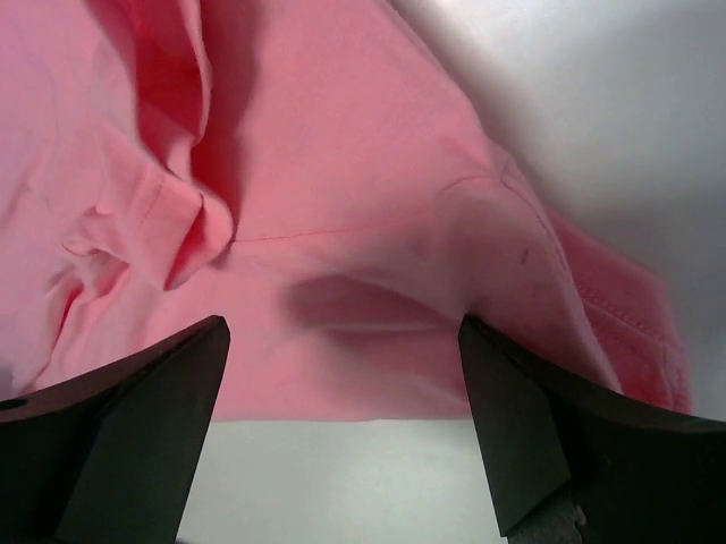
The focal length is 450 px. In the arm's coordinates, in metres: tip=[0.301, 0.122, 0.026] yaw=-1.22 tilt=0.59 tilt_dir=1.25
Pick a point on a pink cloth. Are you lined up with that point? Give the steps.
Pink cloth: at (270, 164)
Spot straight below the gripper: (363, 307)
Offset right in the image ≈ -0.038 m
Offset up in the image ≈ 0.047 m
Image right, in the arm's axes = (cos(yaw), sin(yaw)) = (cos(-1.22), sin(-1.22)) = (0.344, -0.939)
Image up, in the arm's axes = (-sin(yaw), cos(yaw)) = (0.939, 0.344)
Move = offset right × image right + offset up × image up = -0.038 × (0.344, -0.939) + 0.047 × (0.939, 0.344) = (0.031, 0.052) m
Target = tip + move = (0.301, 0.122) + (0.031, 0.052) = (0.332, 0.174) m
Distance to move = √(0.031² + 0.052²) = 0.061 m
Lined up (within 0.02 m)? 0.061 ≥ 0.02, so no
